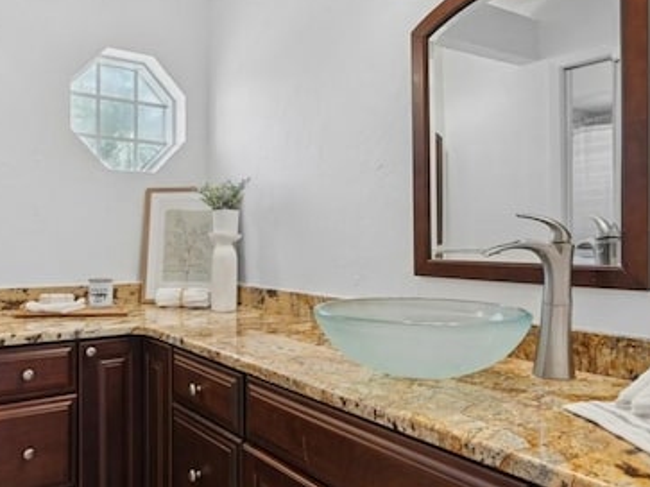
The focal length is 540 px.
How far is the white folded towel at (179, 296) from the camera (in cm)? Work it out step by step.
Edge pixels: (154, 297), (210, 297)
True size ≈ 24.1 cm
Apparent size = 210 − 154 = 56 px
Depth = focal length × true size ÷ apparent size = 540 × 24.1 ÷ 56 = 232.4 cm
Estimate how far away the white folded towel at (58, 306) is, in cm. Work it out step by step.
Edge pixels: (22, 307), (86, 306)
True size ≈ 24.9 cm
Apparent size = √((86 − 22)² + (307 − 306)²) = 64 px
Depth = focal length × true size ÷ apparent size = 540 × 24.9 ÷ 64 = 210.1 cm
